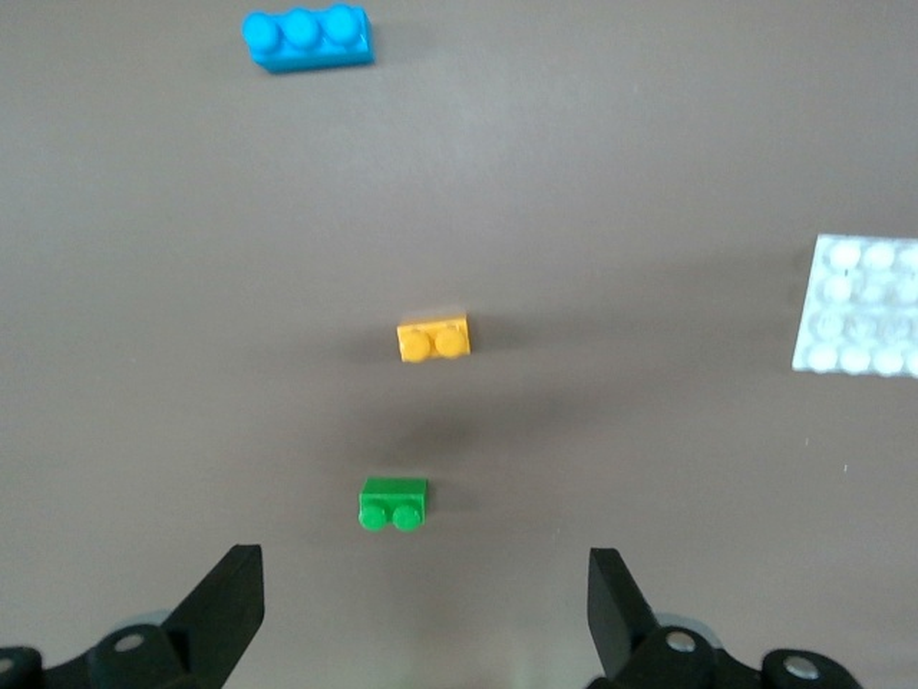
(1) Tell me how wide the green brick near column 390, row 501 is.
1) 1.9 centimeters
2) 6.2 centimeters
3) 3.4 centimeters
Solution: 2
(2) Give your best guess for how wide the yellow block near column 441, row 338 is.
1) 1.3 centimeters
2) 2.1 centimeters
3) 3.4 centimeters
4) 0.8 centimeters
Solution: 3
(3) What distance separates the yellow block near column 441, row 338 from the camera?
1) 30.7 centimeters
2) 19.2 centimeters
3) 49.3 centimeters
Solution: 3
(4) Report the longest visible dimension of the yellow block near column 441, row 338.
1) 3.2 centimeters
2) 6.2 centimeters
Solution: 2
